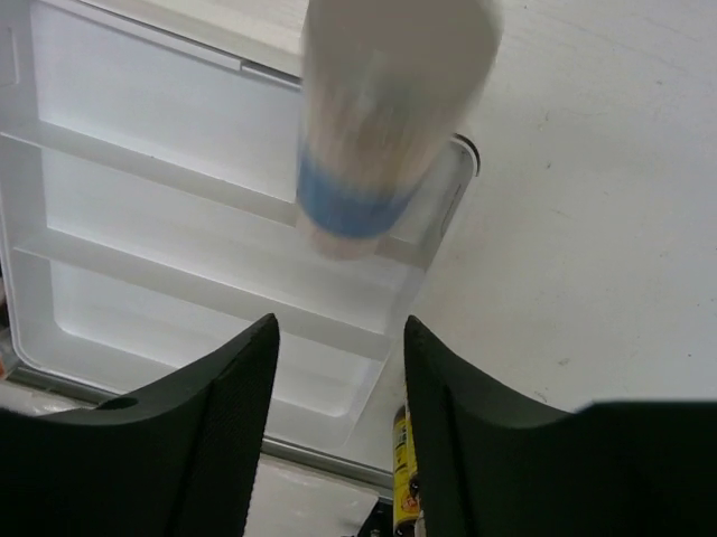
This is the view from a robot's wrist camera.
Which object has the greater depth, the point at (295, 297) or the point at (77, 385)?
the point at (77, 385)

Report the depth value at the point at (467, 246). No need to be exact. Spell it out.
twelve inches

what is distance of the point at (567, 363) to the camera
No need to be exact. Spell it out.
thirteen inches

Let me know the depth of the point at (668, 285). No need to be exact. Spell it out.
twelve inches

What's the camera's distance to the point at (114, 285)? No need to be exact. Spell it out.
thirteen inches

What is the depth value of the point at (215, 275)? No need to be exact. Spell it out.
thirteen inches

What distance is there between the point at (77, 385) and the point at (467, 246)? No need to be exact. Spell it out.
fifteen inches

